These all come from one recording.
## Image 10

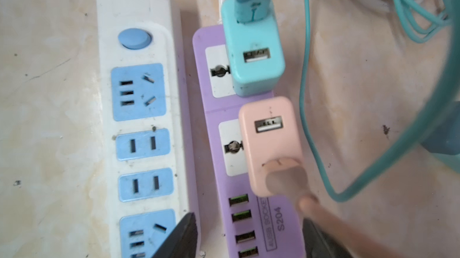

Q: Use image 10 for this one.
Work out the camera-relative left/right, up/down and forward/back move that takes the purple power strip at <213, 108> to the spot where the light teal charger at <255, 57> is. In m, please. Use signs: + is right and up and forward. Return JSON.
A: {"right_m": 0.027, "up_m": 0.022, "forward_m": -0.040}
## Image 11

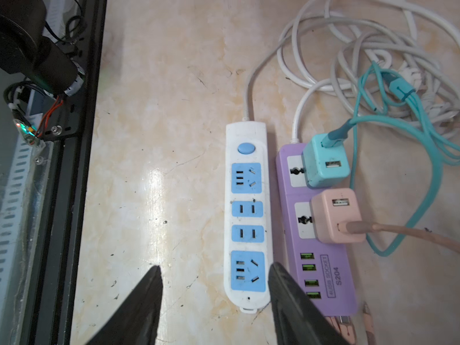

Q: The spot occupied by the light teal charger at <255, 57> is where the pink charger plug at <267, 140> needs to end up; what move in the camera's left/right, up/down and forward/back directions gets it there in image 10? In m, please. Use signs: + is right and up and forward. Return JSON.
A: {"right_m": -0.005, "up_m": 0.036, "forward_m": 0.005}
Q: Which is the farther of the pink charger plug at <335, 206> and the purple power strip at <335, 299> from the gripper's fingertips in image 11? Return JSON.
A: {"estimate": "purple power strip"}
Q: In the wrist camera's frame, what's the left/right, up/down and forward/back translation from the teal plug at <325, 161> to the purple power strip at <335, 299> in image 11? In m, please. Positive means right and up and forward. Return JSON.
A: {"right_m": 0.012, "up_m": -0.118, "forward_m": 0.005}
